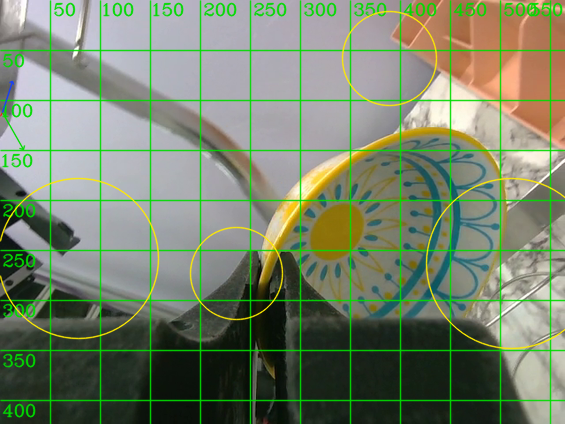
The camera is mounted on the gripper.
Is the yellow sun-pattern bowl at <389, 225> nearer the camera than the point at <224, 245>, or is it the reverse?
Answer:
The yellow sun-pattern bowl at <389, 225>
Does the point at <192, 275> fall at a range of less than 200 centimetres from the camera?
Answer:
Yes
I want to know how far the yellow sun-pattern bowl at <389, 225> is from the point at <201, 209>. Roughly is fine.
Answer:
Around 54 centimetres
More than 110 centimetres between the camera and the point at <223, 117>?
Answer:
No
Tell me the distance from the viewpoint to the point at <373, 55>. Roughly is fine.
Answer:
Around 51 centimetres
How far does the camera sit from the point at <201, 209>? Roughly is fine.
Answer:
Around 68 centimetres
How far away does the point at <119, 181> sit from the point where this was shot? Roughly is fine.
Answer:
Around 64 centimetres
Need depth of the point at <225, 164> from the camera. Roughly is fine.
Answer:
Around 19 centimetres
